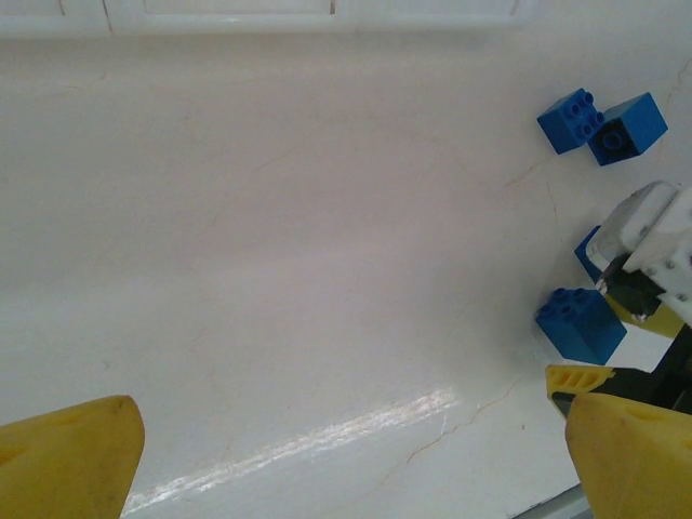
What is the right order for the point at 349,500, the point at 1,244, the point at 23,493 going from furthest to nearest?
the point at 349,500 → the point at 1,244 → the point at 23,493

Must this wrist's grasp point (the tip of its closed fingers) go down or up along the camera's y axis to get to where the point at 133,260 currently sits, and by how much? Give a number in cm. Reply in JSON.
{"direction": "up", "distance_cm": 3.4}

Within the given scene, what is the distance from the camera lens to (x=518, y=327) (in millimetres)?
288

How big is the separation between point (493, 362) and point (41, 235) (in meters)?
0.265

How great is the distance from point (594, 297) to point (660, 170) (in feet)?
0.533

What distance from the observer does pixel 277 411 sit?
229 millimetres

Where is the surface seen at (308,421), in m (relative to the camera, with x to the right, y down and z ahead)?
(-0.021, 0.090, 0.234)

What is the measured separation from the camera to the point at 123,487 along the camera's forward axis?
3.45 inches

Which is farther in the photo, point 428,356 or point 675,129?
point 675,129

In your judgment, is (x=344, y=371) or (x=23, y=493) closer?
(x=23, y=493)

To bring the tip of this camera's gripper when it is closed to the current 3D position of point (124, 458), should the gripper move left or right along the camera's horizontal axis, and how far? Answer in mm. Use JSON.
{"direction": "left", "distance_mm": 48}

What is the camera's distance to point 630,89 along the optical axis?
0.342 metres

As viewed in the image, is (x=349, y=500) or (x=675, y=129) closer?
(x=349, y=500)

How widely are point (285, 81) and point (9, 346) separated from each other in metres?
0.191

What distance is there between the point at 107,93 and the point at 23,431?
0.614 feet

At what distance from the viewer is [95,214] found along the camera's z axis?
205mm

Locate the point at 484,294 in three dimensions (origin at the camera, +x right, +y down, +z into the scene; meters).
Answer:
(0.091, 0.024, 0.279)

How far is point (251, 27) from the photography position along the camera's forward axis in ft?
0.679

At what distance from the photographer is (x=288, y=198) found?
0.238m

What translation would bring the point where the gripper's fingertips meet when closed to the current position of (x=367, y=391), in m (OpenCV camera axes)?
(0.010, 0.042, 0.153)

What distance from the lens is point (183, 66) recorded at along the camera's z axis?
0.223 metres

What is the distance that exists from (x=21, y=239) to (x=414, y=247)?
0.204 meters

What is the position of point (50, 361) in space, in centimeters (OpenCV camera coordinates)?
(-13.7, 4.8, 19.4)

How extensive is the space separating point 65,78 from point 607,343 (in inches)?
13.37

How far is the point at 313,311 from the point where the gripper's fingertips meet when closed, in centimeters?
14.7

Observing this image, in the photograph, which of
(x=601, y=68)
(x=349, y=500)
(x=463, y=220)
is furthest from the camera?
(x=601, y=68)

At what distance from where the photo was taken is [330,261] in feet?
0.802
